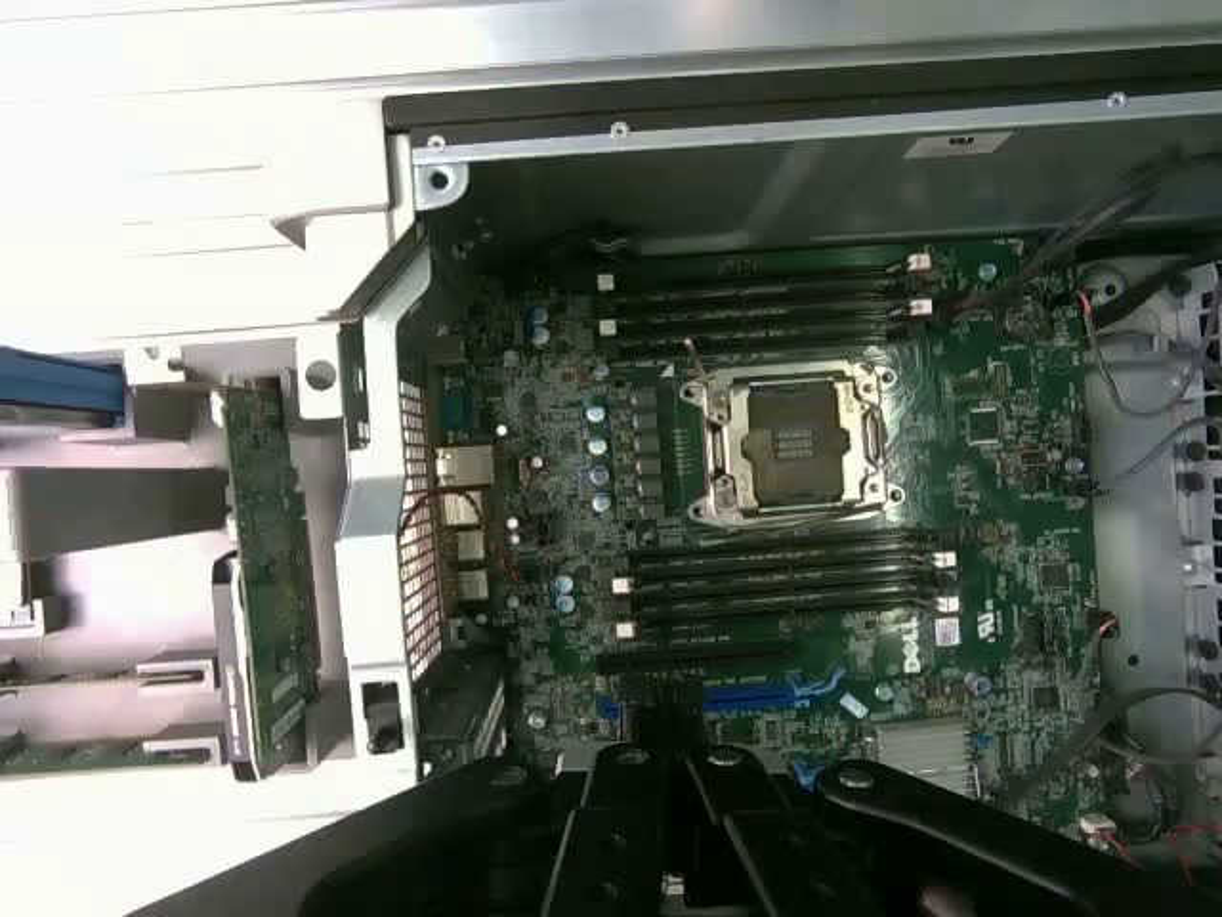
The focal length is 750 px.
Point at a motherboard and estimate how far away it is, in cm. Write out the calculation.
Location: (791, 491)
Endpoints: (749, 255), (774, 751)
Span in pixels = sqrt((774 - 749)**2 + (751 - 255)**2) = 497 px
Real span ~ 23.6 cm
Distance = focal length * real span / span in pixels = 750 * 23.6 / 497 = 35.6 cm
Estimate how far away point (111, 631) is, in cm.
36.0
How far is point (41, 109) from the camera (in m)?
0.37
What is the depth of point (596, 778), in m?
0.10
